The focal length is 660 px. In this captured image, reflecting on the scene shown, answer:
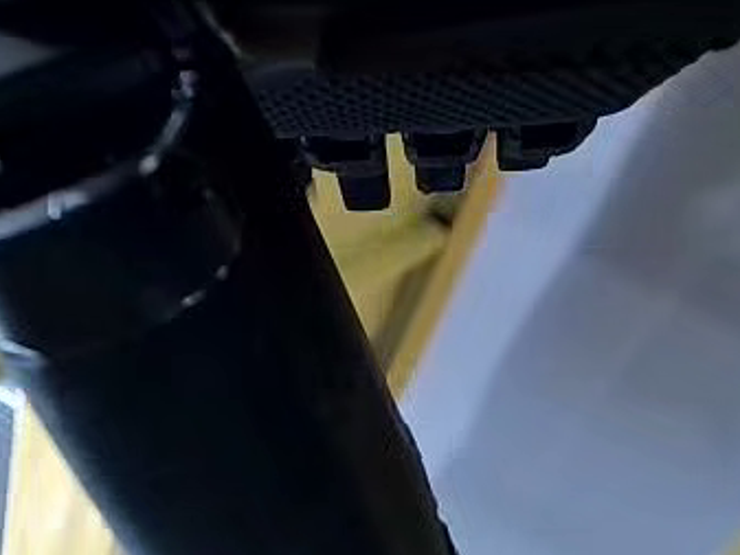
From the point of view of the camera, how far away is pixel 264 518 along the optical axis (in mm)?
62

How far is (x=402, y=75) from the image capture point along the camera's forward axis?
66mm

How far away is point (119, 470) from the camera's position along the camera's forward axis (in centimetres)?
6.0

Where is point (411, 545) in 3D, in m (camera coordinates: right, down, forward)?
(0.004, 0.029, 0.069)

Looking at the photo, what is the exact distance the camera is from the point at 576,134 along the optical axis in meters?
0.095

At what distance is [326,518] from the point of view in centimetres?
6.3

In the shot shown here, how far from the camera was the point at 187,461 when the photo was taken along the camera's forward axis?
0.194 ft

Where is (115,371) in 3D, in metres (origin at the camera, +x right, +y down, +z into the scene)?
(-0.022, 0.008, 0.056)

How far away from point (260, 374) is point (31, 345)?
0.062ft

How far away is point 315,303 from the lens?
0.204 ft

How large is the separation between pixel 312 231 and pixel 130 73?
0.020 metres

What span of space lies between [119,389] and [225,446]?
0.010 m

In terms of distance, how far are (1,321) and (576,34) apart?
55 millimetres

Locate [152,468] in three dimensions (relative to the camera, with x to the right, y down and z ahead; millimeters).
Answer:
(-20, 18, 59)

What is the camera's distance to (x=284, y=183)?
6.2 cm

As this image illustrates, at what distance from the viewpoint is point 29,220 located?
0.052m

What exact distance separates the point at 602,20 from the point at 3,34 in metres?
0.048
